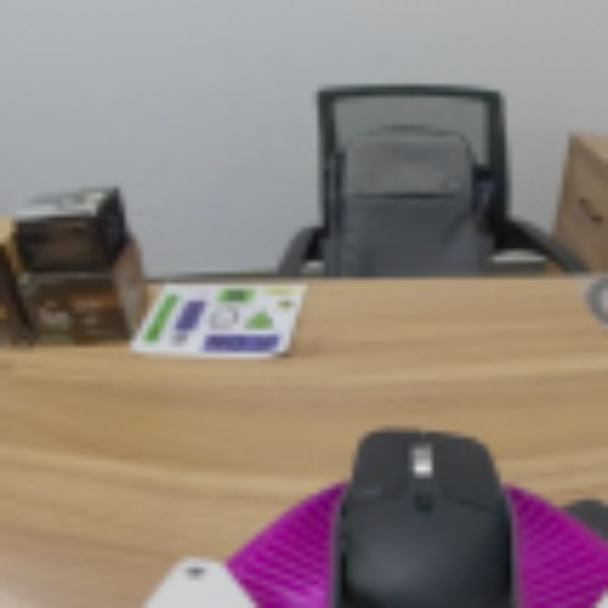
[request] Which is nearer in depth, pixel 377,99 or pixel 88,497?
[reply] pixel 88,497
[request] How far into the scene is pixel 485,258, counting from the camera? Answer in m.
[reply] 0.949
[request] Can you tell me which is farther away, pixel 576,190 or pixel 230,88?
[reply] pixel 230,88
